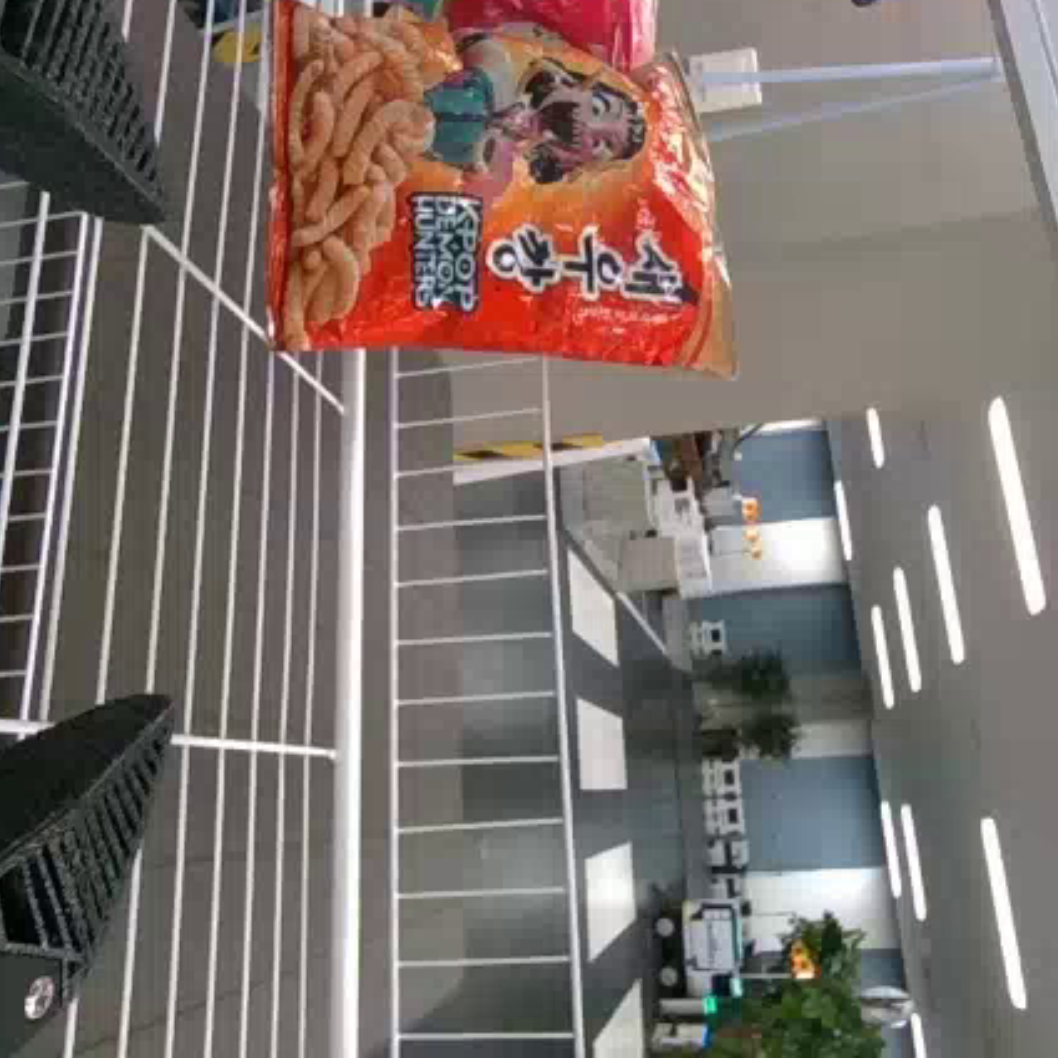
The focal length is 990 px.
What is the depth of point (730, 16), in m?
1.80
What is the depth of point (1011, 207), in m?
1.55
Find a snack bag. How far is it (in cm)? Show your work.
Position in the image: (496, 192)
Edges: (274, 173), (714, 198)
Size in pixels = √((714 − 274)² + (198 − 173)²) = 441 px
Real size ≈ 20.4 cm
Depth = focal length × real size ÷ size in pixels = 990 × 20.4 ÷ 441 = 45.8 cm
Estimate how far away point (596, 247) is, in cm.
44.7
